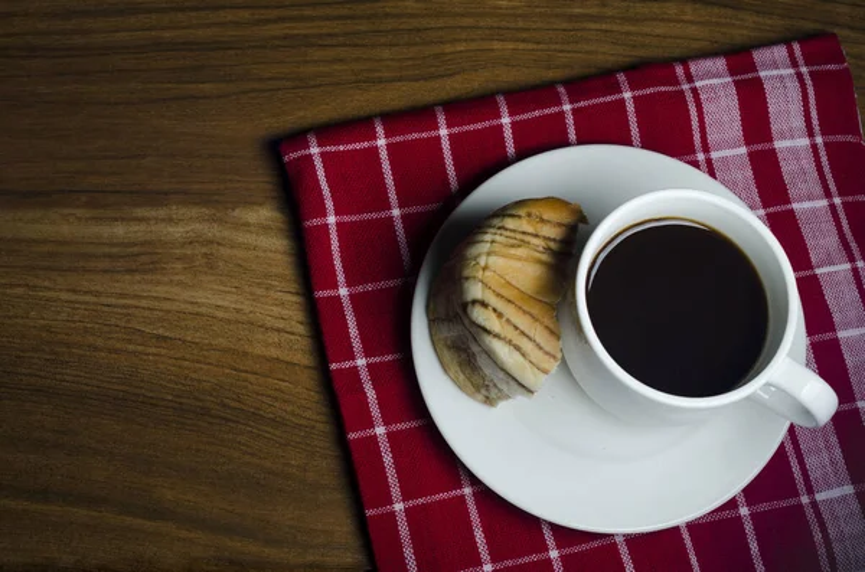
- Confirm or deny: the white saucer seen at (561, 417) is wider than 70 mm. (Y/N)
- Y
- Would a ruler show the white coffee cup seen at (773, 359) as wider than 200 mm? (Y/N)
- N
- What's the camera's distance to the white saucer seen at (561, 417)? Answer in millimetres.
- About 574 mm
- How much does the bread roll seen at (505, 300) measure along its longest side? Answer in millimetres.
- About 79 mm
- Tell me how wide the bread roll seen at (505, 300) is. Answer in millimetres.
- About 47 mm
